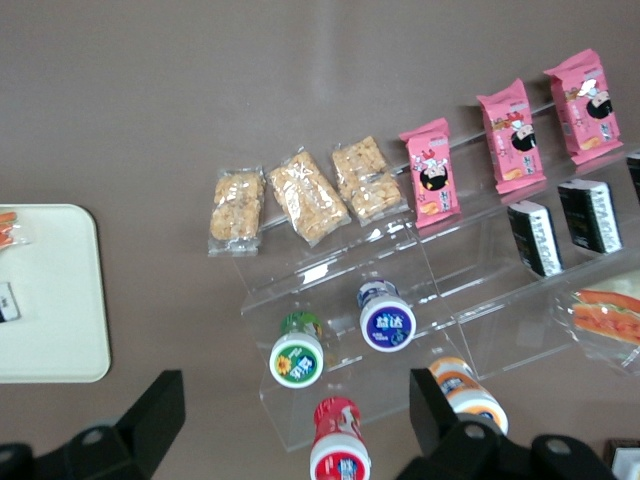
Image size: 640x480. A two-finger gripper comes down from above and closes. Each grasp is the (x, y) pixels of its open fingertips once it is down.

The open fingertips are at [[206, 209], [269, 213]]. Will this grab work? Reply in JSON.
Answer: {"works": true}

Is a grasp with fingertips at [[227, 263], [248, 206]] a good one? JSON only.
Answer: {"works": false, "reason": "finger_hits_object"}

